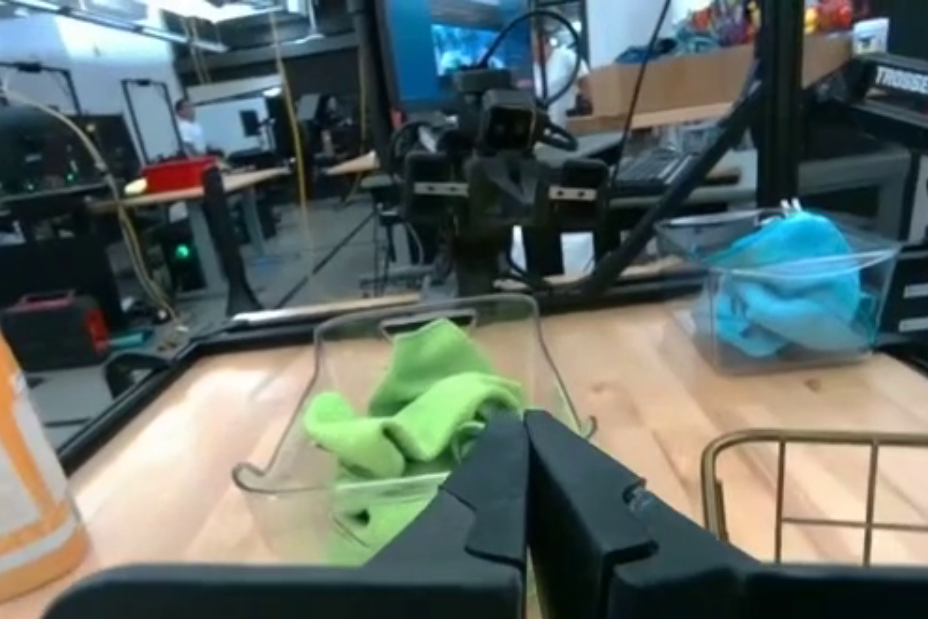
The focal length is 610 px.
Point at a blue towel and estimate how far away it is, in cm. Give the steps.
Position in the image: (788, 301)
Opposite edges: (777, 220), (787, 345)
Span in the image = √((787 - 777)² + (345 - 220)²) = 125 px
Actual span ≈ 11.3 cm
Depth = focal length · actual span / span in the image = 610 · 11.3 / 125 = 55.1 cm
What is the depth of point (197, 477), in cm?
50.6
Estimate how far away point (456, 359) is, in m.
0.473
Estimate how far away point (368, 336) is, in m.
0.501
